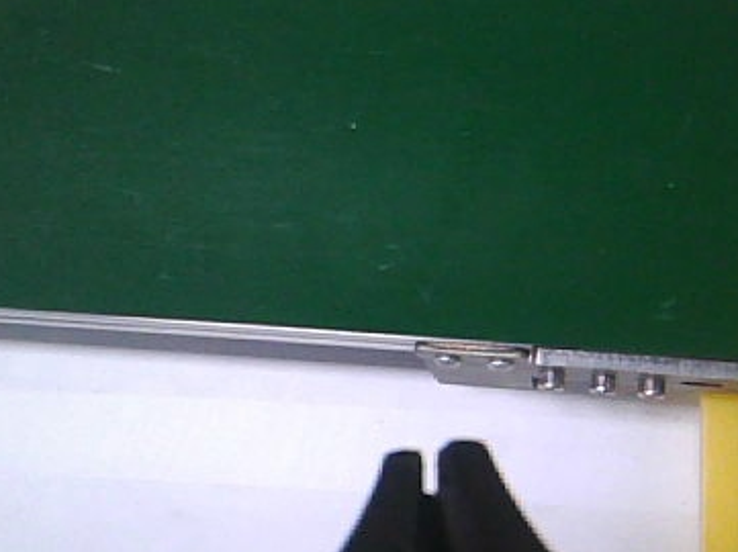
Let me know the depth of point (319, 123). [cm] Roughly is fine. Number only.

31

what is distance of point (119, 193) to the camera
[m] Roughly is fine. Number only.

0.31

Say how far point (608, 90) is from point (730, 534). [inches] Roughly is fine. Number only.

5

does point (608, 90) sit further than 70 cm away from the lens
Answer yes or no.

No

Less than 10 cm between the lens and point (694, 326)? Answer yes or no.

No

